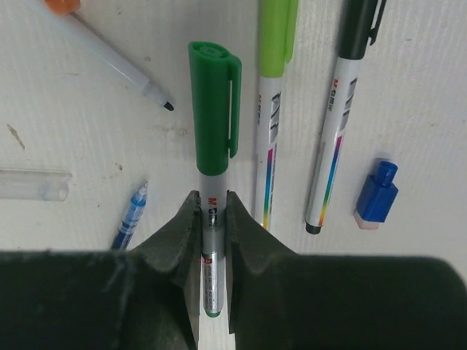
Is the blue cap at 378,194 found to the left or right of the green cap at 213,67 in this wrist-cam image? Right.
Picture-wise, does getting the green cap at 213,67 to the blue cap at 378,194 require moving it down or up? Down.
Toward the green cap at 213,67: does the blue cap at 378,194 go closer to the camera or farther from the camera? Closer.
